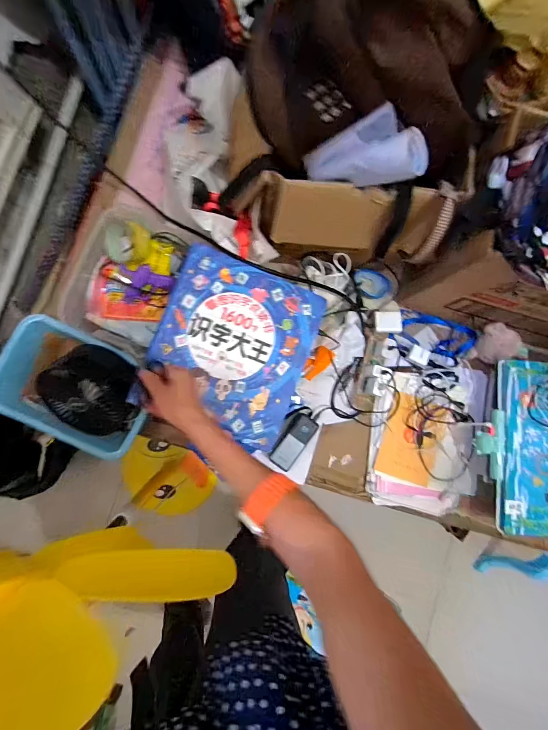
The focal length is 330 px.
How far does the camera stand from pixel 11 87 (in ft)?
2.632

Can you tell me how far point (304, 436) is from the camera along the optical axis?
76.5cm

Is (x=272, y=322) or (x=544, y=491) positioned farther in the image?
(x=544, y=491)

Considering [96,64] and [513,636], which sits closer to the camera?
[96,64]

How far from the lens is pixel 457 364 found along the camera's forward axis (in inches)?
34.79

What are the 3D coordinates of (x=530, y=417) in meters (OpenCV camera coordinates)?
(0.608, 0.125, 0.791)

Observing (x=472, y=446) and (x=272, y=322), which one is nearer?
(x=272, y=322)

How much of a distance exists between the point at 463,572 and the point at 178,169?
71.97 inches

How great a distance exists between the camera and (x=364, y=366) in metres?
0.822

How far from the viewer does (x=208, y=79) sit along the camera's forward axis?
62.8 cm

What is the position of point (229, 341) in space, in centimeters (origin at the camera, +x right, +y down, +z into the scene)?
(-8.3, -4.3, 62.3)

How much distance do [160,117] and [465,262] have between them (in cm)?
73.5

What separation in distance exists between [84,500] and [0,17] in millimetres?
1675

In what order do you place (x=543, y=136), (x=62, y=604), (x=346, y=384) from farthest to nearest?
1. (x=346, y=384)
2. (x=543, y=136)
3. (x=62, y=604)

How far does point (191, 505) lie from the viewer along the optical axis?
1.109m

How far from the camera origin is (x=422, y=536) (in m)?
1.628

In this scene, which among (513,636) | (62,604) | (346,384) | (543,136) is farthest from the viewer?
(513,636)

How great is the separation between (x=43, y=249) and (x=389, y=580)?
7.062ft

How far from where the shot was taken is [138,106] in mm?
829

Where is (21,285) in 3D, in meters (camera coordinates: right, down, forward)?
(-0.851, -0.269, 1.127)

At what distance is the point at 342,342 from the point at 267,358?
229 millimetres

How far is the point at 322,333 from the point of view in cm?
68.1

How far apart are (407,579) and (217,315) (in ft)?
5.763
